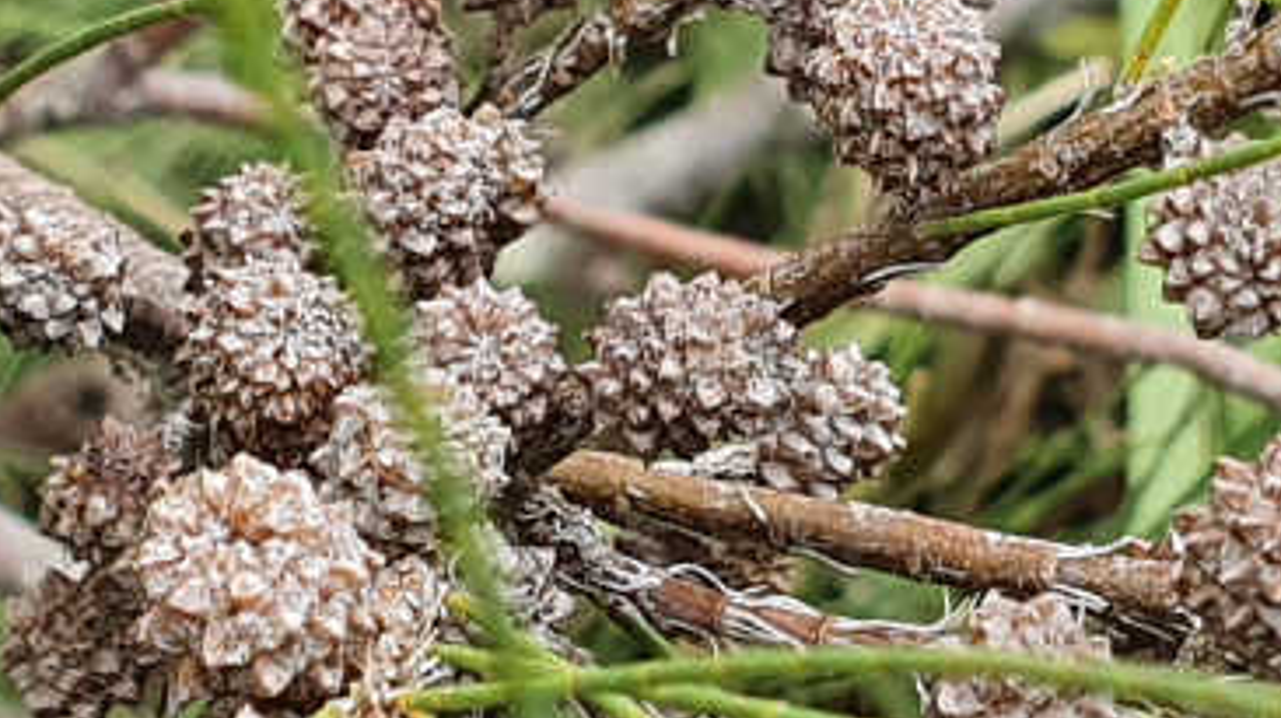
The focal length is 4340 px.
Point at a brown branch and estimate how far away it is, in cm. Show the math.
Location: (869, 537)
Opposite edges: (547, 474), (1170, 593)
Size in the image = sqrt((1170 - 547)**2 + (593 - 474)**2) = 634 px
Actual size ~ 3.7 cm
Depth = focal length * actual size / size in the image = 4340 * 3.7 / 634 = 25.3 cm
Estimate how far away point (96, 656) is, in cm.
26.3
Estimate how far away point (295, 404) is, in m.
0.251
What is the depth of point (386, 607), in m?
0.236
